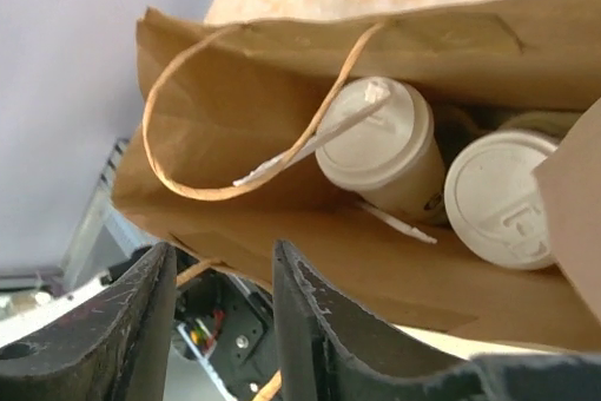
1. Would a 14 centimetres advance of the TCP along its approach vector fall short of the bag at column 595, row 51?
no
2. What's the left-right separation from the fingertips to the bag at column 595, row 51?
13.4 centimetres to the right, more or less.
